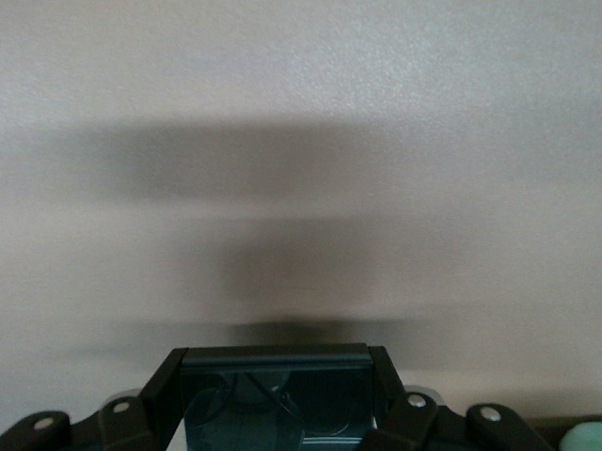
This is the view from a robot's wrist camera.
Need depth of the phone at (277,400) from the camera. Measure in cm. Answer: About 13.7 cm
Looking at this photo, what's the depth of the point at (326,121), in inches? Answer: About 5.5 in
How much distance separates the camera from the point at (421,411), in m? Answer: About 0.103 m
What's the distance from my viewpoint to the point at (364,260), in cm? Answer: About 15.5 cm
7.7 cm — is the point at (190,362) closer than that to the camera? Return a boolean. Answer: False
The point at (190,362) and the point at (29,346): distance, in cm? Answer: About 9.2 cm
